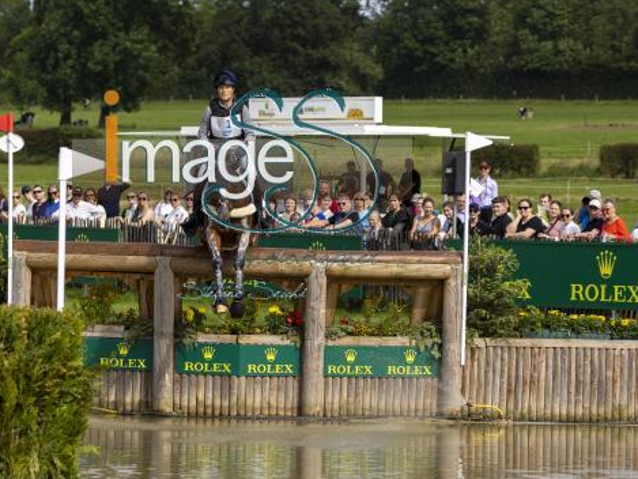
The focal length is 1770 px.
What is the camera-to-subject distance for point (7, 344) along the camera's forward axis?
40.3ft

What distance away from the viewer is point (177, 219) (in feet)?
92.9

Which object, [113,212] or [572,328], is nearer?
[572,328]

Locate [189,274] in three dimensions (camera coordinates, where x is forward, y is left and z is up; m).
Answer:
(18.94, 1.38, -0.37)

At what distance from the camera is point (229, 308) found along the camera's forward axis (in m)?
18.1

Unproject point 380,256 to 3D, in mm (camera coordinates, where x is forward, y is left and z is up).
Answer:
(18914, -652, -181)

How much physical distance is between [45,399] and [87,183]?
755 inches

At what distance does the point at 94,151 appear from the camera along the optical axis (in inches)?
978

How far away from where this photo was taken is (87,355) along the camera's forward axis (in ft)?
63.2

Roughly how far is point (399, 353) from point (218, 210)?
2.94m

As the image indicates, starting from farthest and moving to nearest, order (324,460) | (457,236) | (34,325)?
(457,236) > (324,460) > (34,325)

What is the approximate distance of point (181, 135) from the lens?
19.2 m

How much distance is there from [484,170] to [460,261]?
9.96m

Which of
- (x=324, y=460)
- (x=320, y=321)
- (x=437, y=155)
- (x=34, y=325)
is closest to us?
(x=34, y=325)

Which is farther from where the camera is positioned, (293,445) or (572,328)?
(572,328)

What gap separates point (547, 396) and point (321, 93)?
181 inches

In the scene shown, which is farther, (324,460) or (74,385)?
(324,460)

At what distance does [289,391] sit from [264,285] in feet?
4.06

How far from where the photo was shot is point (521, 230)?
2696cm

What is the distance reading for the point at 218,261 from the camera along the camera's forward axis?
58.4ft

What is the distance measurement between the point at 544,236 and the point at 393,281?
8.05 m

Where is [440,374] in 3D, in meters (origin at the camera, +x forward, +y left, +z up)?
(19.36, -1.32, -1.47)

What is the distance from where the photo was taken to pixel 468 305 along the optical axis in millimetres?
19784
